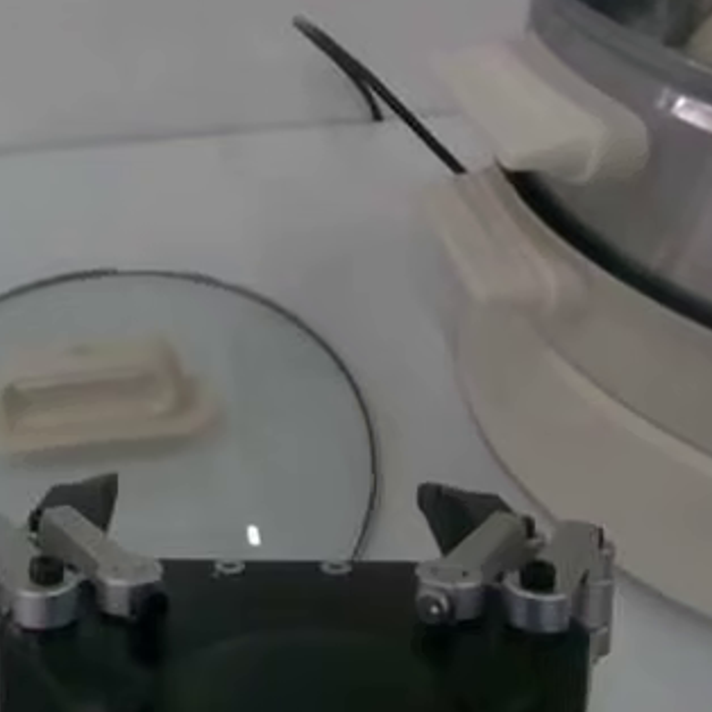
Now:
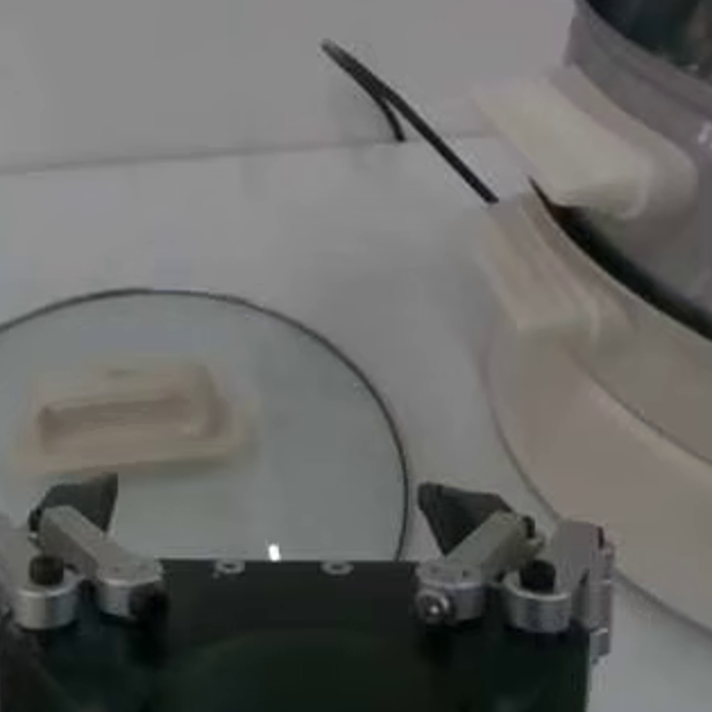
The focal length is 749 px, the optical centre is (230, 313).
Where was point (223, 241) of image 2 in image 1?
[195, 220]
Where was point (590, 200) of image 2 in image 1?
[540, 164]
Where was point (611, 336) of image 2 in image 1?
[568, 305]
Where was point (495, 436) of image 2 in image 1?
[465, 411]
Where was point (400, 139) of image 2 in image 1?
[377, 119]
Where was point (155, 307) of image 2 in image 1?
[125, 287]
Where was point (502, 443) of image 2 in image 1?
[472, 418]
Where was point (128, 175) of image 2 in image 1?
[100, 155]
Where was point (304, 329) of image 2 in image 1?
[276, 308]
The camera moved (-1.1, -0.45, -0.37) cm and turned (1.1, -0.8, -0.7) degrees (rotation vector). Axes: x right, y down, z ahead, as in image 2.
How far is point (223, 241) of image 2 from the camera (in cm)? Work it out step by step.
In image 1: (195, 220)
Lens distortion: small
With the camera's turn undone = (195, 220) rotated by (-1.1, 0.8, 0.7) degrees = (207, 234)
Parallax in x = 207 − 223 = -16 px
Pixels from centre = 207 − 230 = -23 px
Depth = (focal length × move right − pixels from centre × move ahead) / parallax = (749 × (-1.1) − (-23) × (-0.37)) / (-16) = (-823.9 − 8.51) / (-16) = -832.41 / (-16) = 52.0 cm
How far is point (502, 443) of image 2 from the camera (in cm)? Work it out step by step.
In image 1: (472, 418)
Lens distortion: small
With the camera's turn undone = (472, 418) rotated by (-1.1, 0.8, 0.7) degrees = (483, 436)
Parallax in x = 483 − 502 = -19 px
Pixels from centre = 483 − 230 = 253 px
Depth = (focal length × move right − pixels from centre × move ahead) / parallax = (749 × (-1.1) − 253 × (-0.37)) / (-19) = (-823.9 − (-93.61)) / (-19) = -730.29 / (-19) = 38.4 cm
